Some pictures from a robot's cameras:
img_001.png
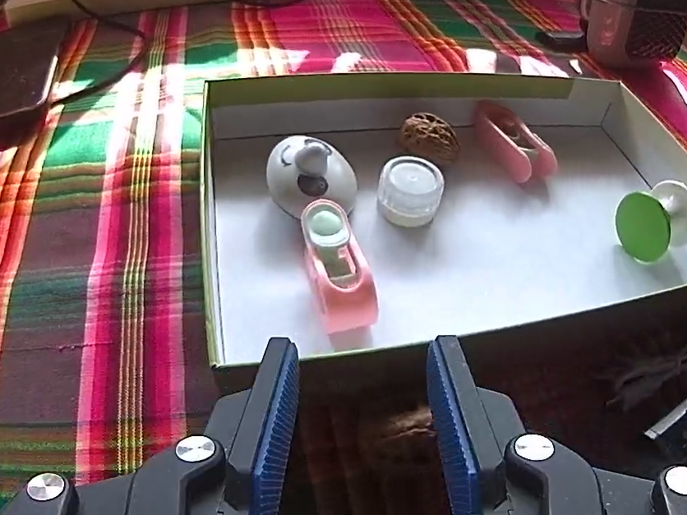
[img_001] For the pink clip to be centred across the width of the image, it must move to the left.
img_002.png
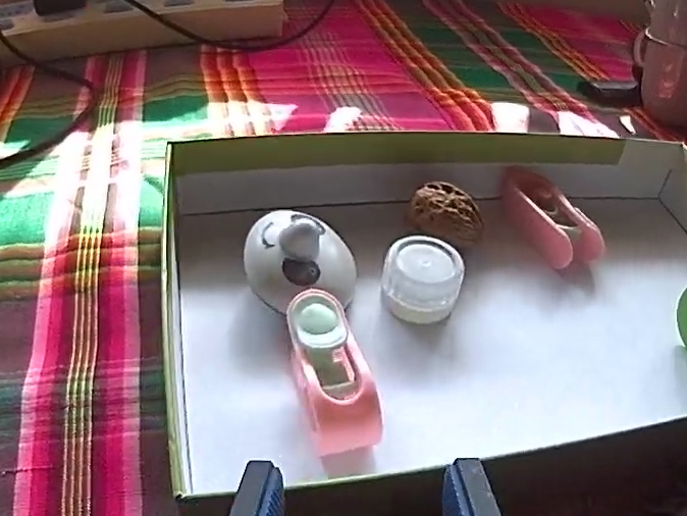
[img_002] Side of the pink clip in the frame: right.
